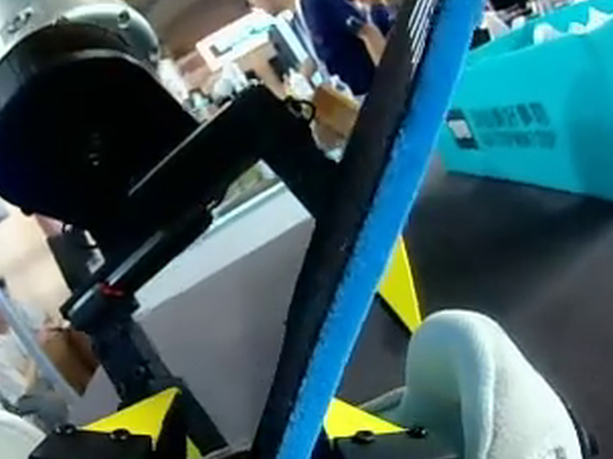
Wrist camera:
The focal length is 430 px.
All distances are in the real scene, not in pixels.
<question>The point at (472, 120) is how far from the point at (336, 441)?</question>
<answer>464 mm</answer>
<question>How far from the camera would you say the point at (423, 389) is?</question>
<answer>112 mm</answer>
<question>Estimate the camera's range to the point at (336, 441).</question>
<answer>84 mm</answer>
